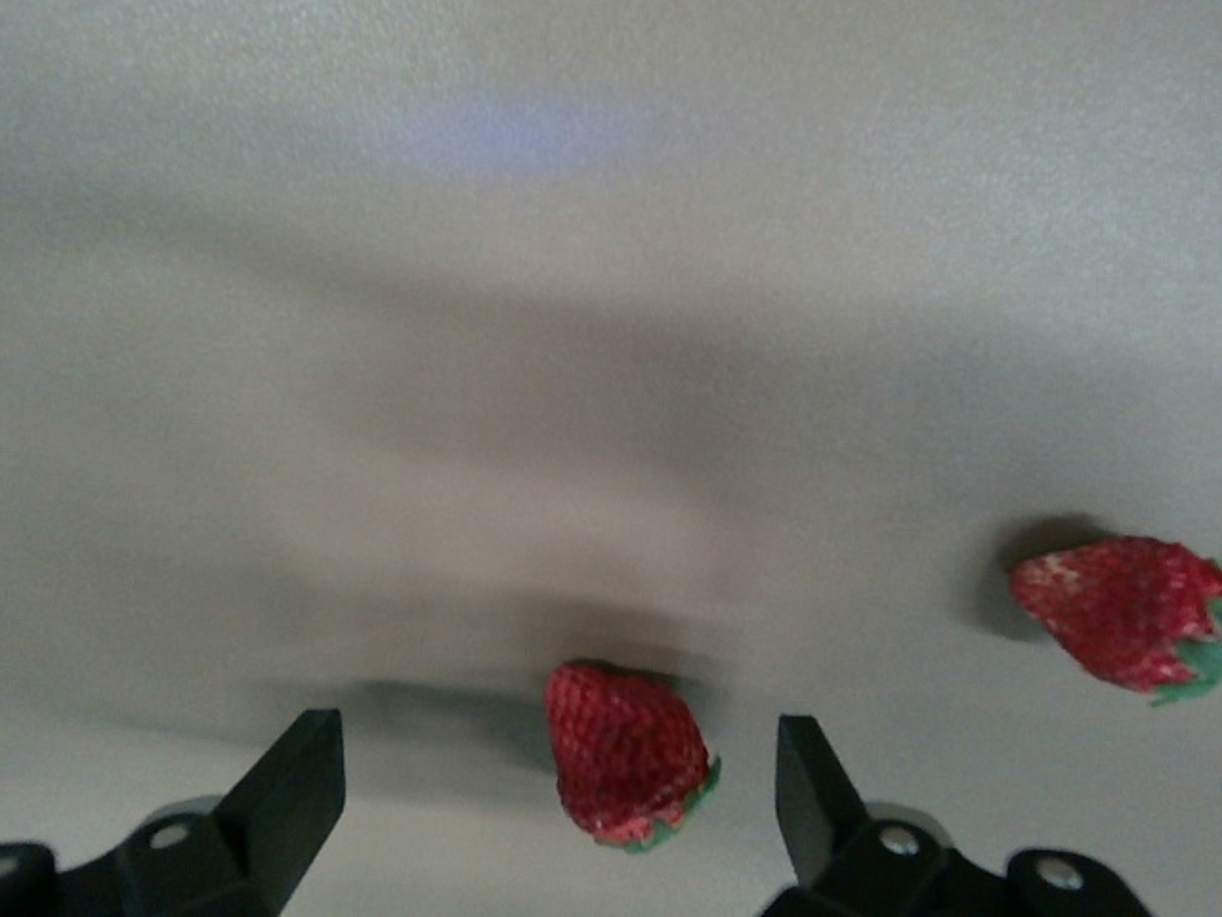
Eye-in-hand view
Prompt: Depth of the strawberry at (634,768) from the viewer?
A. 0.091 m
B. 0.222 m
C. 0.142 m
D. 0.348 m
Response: C

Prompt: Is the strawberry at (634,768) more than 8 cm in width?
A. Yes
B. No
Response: B

